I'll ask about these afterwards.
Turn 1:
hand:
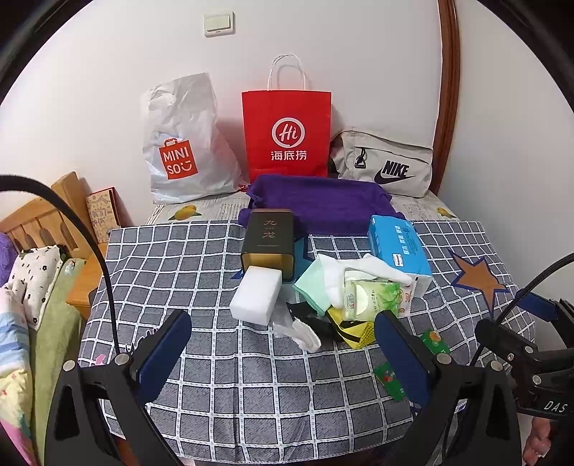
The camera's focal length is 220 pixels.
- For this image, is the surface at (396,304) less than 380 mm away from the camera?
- Yep
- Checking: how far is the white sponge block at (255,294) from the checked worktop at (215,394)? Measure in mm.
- It comes to 144 mm.
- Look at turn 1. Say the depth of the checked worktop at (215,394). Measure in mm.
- Maybe 217 mm.
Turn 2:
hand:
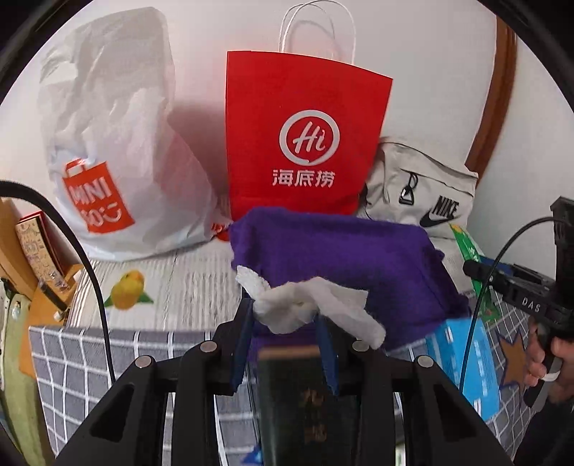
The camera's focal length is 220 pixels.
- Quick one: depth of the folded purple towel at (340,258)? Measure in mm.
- 336 mm or so.
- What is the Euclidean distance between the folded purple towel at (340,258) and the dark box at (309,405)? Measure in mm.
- Approximately 233 mm.
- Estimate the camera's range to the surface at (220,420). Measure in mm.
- 165 mm or so.
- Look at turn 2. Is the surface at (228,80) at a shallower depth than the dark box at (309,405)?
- Nope
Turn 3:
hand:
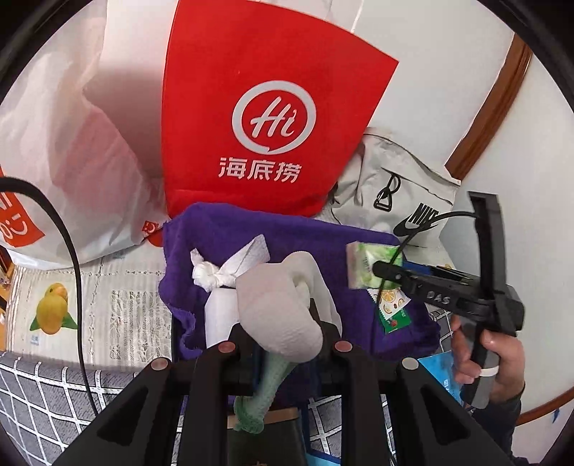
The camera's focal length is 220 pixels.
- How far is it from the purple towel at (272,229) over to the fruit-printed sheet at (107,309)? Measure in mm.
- Best guess: 226 mm.
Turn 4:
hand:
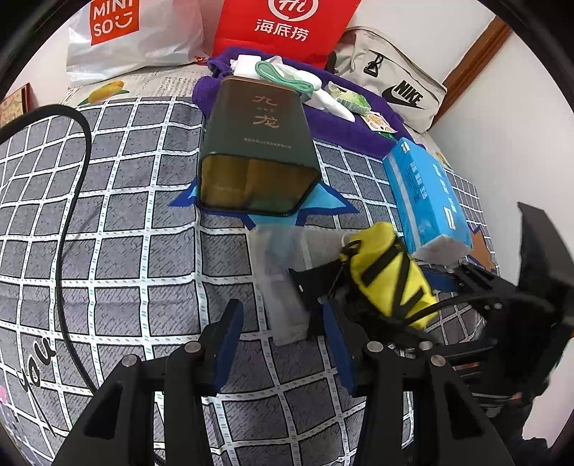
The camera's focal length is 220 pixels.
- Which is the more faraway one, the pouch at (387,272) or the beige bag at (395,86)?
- It would be the beige bag.
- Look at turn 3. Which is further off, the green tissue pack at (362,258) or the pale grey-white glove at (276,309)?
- The green tissue pack is the more distant one.
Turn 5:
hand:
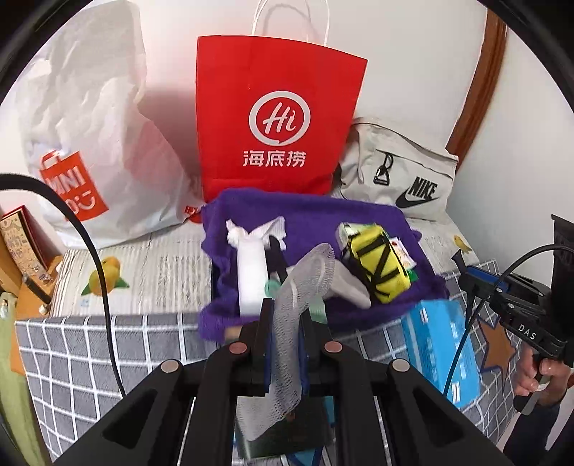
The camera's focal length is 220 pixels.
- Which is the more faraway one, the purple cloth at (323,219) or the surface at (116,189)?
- The purple cloth at (323,219) lies farther out.
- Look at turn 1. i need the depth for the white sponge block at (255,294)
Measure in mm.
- 282 mm.
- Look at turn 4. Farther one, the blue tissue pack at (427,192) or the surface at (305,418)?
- The blue tissue pack at (427,192) lies farther out.
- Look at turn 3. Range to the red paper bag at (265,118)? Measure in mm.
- It's about 188 mm away.
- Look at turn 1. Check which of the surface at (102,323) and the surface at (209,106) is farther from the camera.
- The surface at (209,106) is deeper.
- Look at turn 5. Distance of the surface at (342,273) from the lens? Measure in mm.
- 262 mm, roughly.
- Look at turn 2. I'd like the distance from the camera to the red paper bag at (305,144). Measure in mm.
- Maybe 279 mm.
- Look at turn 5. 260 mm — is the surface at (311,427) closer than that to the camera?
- Yep
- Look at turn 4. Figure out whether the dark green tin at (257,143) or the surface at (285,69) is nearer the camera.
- Going with the dark green tin at (257,143).
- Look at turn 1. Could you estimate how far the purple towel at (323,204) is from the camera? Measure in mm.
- About 530 mm.
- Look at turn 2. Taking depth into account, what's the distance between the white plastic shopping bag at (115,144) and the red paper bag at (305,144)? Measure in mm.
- 236 mm
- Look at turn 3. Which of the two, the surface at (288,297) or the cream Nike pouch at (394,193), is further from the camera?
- It's the cream Nike pouch at (394,193).
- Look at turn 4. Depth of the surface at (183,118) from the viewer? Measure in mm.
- Around 184 mm.
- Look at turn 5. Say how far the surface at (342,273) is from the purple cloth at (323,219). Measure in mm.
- Roughly 136 mm.
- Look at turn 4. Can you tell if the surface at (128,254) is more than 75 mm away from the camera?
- Yep
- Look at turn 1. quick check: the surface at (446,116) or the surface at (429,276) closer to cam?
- the surface at (429,276)
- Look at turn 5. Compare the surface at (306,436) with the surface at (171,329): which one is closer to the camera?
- The surface at (306,436) is closer.
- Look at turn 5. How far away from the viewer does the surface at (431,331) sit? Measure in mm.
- Approximately 209 mm.
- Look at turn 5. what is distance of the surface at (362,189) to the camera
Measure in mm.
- Somewhere near 386 mm.
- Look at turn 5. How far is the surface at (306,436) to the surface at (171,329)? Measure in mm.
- My estimate is 173 mm.
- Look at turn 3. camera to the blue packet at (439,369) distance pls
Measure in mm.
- Close to 189 mm.
